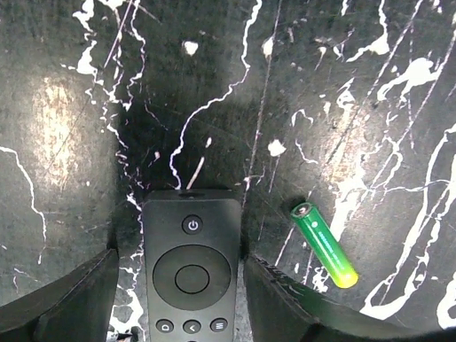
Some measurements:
Hey, how wide's the green battery (centimetres)? A rough figure will do.

1 cm

Looking at this photo, what's the depth of the remote control?
[a] 8 cm [b] 15 cm

[b]

Can you tell how far the green battery is from the camera?
[a] 9 cm [b] 14 cm

[b]

